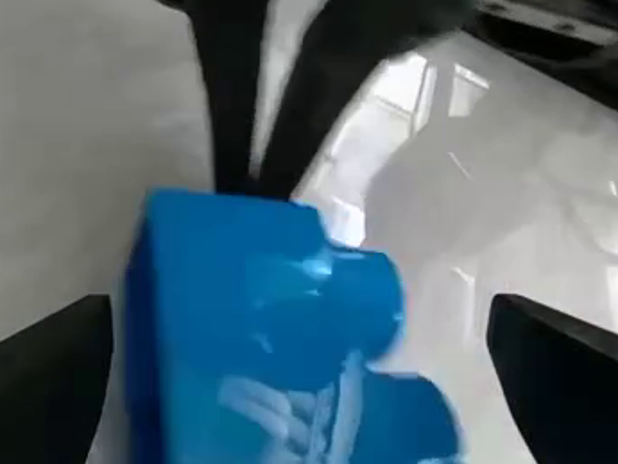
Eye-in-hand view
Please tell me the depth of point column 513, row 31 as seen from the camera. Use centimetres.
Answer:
approximately 16.0 cm
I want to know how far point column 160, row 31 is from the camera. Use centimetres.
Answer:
approximately 21.7 cm
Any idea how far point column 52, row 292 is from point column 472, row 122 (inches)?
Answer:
approximately 7.5 in
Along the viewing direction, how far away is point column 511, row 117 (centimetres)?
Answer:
approximately 27.4 cm
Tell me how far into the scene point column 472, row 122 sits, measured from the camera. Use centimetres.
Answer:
approximately 25.6 cm
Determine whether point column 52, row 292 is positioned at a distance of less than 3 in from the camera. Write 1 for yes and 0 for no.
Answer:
0
